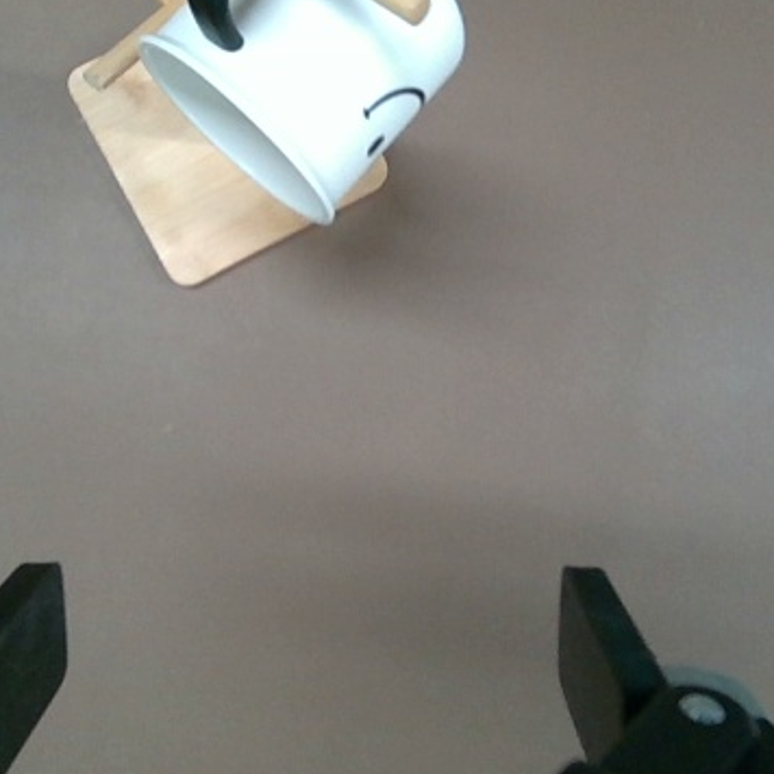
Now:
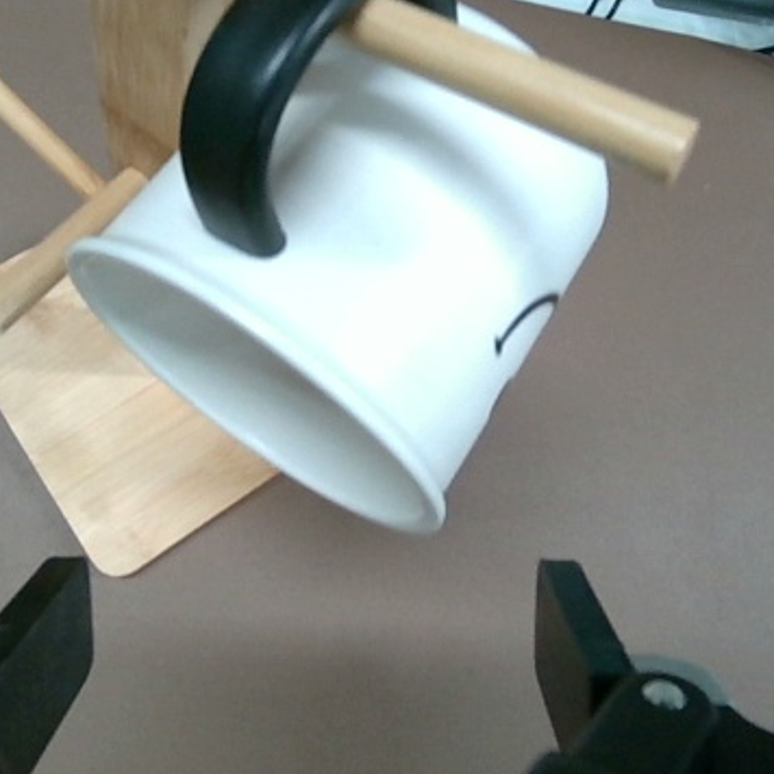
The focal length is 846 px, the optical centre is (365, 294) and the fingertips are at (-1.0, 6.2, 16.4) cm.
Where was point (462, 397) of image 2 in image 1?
[344, 144]
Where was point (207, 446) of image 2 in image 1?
[255, 200]
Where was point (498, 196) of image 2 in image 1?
[372, 27]
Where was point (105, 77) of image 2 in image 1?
out of view
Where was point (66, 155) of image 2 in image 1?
out of view
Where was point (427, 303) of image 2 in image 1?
[321, 84]
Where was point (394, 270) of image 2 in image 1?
[304, 64]
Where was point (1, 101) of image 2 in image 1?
out of view
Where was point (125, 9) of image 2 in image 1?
out of view
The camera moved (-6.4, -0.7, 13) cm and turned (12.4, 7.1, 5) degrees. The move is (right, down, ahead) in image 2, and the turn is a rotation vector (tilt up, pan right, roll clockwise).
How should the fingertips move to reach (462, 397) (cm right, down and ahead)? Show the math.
In image 1: (344, 144)
Lens distortion: small
Without the rotation = (344, 144) rotated by (-12.4, -7.1, -5) degrees = (234, 335)
Parallax in x = 234 − 462 = -228 px
Pixels from centre = 234 − 365 = -131 px
Depth = (focal length × move right − pixels from centre × move ahead) / parallax = (846 × (-6.4) − (-131) × 13) / (-228) = (-5414.4 − (-1703)) / (-228) = -3711.4 / (-228) = 16.3 cm
Right of the camera = (x − centre x) × depth / focal length = (462 − 365) × 16.3 / 846 = 1.9 cm
Down from the camera = (y − centre y) × depth / focal length = (397 − 294) × 16.3 / 846 = 2.0 cm
From the fingertips = (right, down, depth) − fingertips = (1.9, 2.0, 16.3) − (-1.0, 6.2, 16.4) = (2.9, -4.2, -0.1) cm
Would the fingertips close on that exact spot? no
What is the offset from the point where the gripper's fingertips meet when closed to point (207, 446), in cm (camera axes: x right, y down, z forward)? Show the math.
In image 1: (255, 200)
Lens distortion: small
Without the rotation = (255, 200) rotated by (-12.4, -7.1, -5) degrees = (146, 399)
Parallax in x = 146 − 207 = -61 px
Pixels from centre = 146 − 365 = -219 px
Depth = (focal length × move right − pixels from centre × move ahead) / parallax = (846 × (-6.4) − (-219) × 13) / (-61) = (-5414.4 − (-2847)) / (-61) = -2567.4 / (-61) = 42.1 cm
Right of the camera = (x − centre x) × depth / focal length = (207 − 365) × 42.1 / 846 = -7.9 cm
Down from the camera = (y − centre y) × depth / focal length = (446 − 294) × 42.1 / 846 = 7.6 cm
From the fingertips = (right, down, depth) − fingertips = (-7.9, 7.6, 42.1) − (-1.0, 6.2, 16.4) = (-6.9, 1.4, 25.7) cm
Would the fingertips close on that exact spot? no
